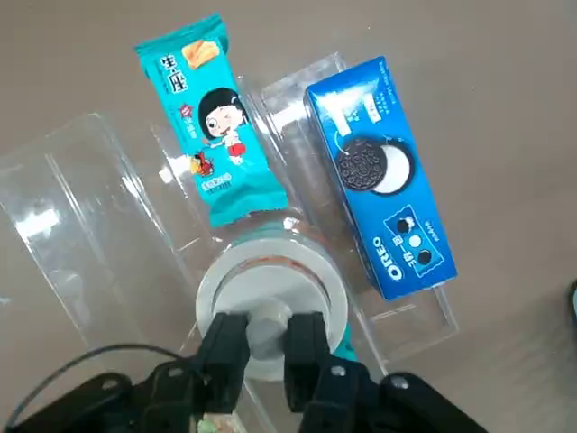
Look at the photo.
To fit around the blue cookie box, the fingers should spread 2.4 inches.
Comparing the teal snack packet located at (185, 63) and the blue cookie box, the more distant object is the blue cookie box.
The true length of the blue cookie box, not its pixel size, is 6.8 inches.
